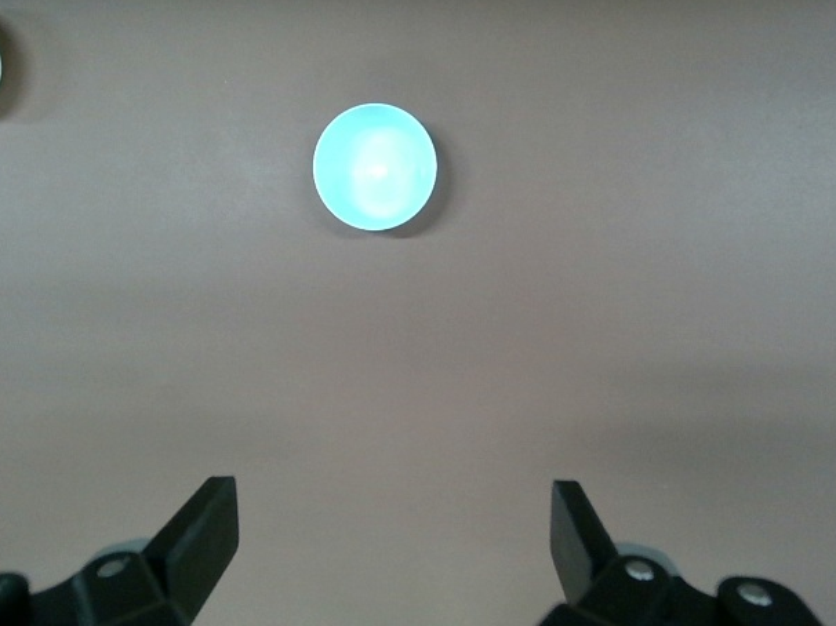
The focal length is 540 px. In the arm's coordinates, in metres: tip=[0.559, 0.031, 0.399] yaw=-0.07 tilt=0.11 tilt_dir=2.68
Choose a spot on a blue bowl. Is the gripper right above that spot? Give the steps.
Blue bowl: at (374, 163)
Going straight down, the gripper lands at: (459, 325)
Offset right in the image ≈ -0.085 m
Offset up in the image ≈ 0.169 m
Image right, in the arm's axes = (cos(yaw), sin(yaw)) = (cos(-0.07), sin(-0.07)) = (0.998, -0.070)
Image up, in the arm's axes = (-sin(yaw), cos(yaw)) = (0.070, 0.998)
Move = offset right × image right + offset up × image up = -0.085 × (0.998, -0.070) + 0.169 × (0.070, 0.998) = (-0.073, 0.175) m
New position = tip + move = (0.559, 0.031) + (-0.073, 0.175) = (0.486, 0.206) m
Length of the move = √((-0.073)² + 0.175²) = 0.190 m
Lined up (within 0.02 m)? 0.190 ≥ 0.02, so no
